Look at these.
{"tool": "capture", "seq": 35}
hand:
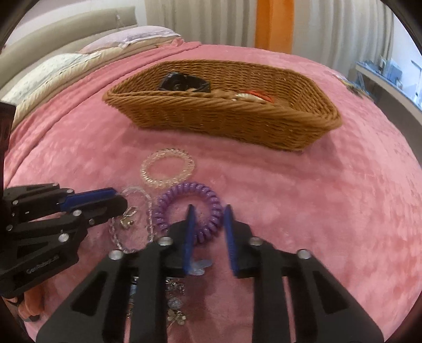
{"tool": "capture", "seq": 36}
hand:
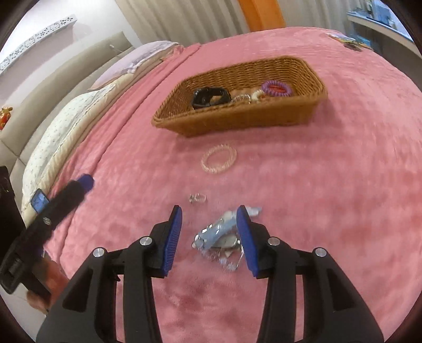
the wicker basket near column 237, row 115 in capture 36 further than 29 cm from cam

No.

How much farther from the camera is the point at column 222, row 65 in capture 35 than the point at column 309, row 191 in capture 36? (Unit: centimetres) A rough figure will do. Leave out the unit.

9

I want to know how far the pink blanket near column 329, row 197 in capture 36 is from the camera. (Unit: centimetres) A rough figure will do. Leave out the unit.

14

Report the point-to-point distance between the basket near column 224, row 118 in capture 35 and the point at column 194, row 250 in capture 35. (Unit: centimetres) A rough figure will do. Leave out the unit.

12

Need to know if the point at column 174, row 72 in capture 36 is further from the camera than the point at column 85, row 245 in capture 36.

Yes.

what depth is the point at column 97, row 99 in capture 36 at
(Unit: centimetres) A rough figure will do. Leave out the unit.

60

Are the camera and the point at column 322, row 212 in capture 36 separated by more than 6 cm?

Yes.

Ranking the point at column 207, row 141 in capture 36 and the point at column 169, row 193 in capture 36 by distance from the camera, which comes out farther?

point at column 207, row 141 in capture 36

